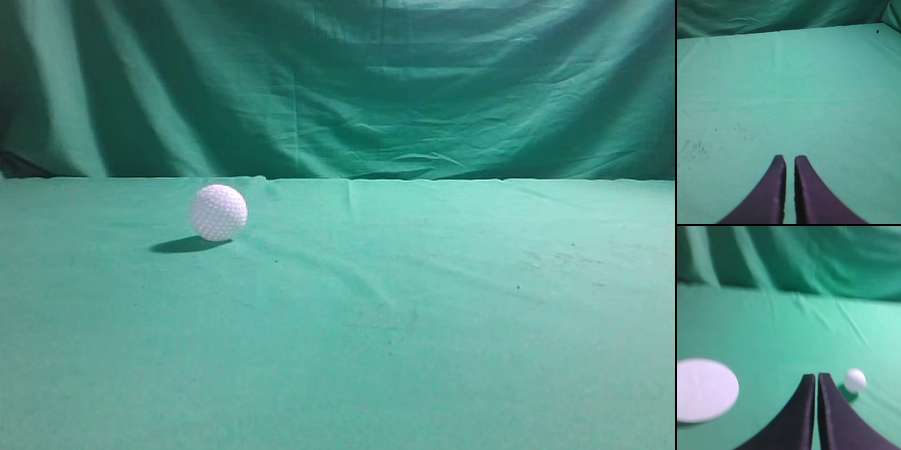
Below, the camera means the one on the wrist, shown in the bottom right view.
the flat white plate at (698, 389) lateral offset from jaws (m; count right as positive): -0.177
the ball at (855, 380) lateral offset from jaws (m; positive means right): 0.068
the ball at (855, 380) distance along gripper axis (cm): 24.1
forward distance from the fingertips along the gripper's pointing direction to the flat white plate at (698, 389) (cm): 19.0
